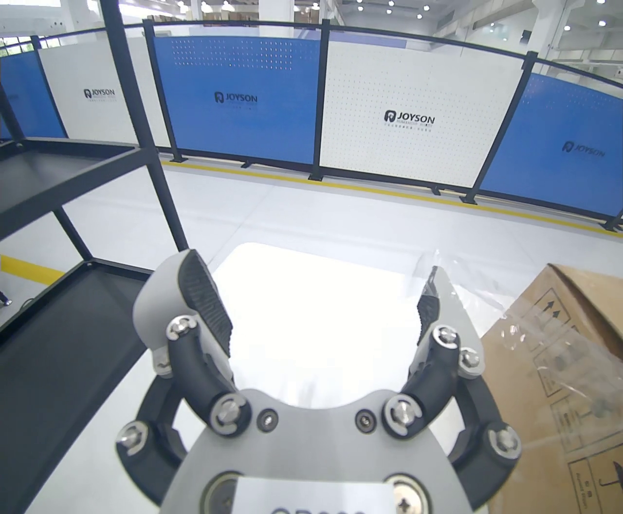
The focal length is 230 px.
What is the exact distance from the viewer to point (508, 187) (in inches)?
82.16

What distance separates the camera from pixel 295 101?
1931 millimetres

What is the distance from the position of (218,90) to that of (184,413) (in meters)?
2.478

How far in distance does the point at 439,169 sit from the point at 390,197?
0.534 m

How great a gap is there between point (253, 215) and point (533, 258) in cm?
201.3

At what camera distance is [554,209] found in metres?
2.159

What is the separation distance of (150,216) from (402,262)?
67.32 inches

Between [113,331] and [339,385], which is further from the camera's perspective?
[113,331]

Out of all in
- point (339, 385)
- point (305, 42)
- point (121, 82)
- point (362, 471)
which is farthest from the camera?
point (305, 42)

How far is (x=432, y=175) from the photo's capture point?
216.4 centimetres

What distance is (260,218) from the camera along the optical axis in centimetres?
166.1

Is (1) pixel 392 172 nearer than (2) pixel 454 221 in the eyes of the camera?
No

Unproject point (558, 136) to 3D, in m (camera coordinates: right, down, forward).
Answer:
(1.992, -0.996, 1.730)

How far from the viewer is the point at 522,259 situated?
60.83 inches

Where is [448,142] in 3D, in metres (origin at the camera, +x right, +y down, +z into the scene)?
(1.123, -0.987, 1.956)

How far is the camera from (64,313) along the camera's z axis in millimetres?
526

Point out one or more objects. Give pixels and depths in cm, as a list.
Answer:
- box (560, 379): 14.9 cm

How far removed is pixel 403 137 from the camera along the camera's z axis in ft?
6.530
